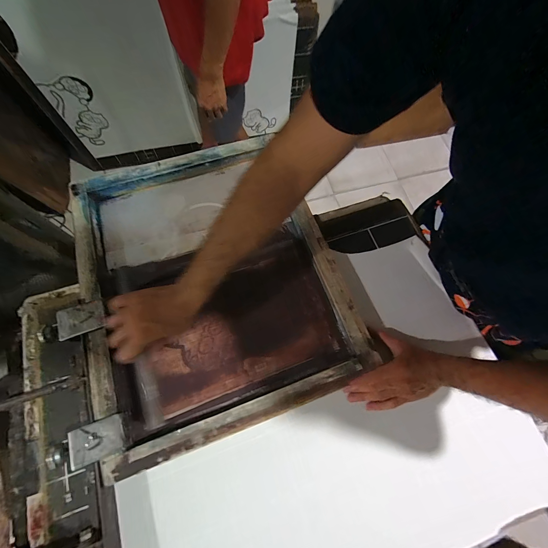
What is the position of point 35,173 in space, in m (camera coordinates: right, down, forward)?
(-1.215, -0.512, 1.373)

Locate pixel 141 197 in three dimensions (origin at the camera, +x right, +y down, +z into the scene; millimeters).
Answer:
(-298, -172, 605)

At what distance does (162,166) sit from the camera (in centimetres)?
59.3

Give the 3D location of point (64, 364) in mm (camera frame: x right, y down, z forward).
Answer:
(-374, 161, 480)

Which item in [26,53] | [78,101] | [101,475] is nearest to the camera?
[101,475]

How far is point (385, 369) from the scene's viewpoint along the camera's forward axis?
17.76 inches

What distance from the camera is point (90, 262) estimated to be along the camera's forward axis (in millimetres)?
515

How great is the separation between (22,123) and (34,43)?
456 mm

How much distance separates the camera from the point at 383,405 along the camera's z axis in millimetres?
466

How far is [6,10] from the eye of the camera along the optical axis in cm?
80.4

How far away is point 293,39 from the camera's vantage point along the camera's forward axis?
1.15 m

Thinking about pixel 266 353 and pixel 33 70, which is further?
pixel 33 70

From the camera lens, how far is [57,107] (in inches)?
44.23

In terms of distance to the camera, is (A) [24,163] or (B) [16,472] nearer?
(B) [16,472]

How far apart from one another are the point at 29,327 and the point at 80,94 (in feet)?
3.62

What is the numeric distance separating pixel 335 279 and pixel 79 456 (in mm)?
492

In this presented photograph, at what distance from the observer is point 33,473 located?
0.42m

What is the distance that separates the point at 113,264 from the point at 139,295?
0.625 feet

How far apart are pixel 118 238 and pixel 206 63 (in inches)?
17.98

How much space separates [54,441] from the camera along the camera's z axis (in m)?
0.43

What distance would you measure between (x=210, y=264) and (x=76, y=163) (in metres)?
1.59

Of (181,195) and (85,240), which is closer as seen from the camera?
(85,240)

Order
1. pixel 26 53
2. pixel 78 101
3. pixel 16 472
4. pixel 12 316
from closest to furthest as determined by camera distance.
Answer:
1. pixel 16 472
2. pixel 26 53
3. pixel 78 101
4. pixel 12 316
